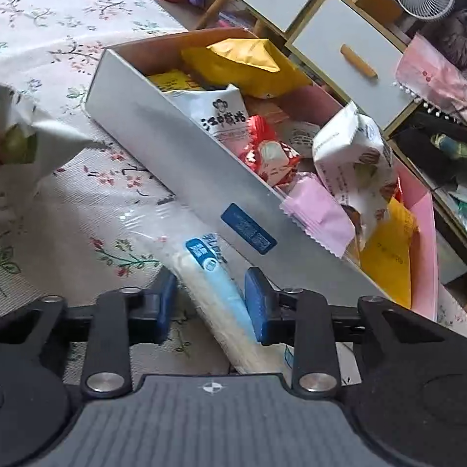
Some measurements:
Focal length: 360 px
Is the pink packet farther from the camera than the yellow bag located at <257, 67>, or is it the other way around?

yellow bag

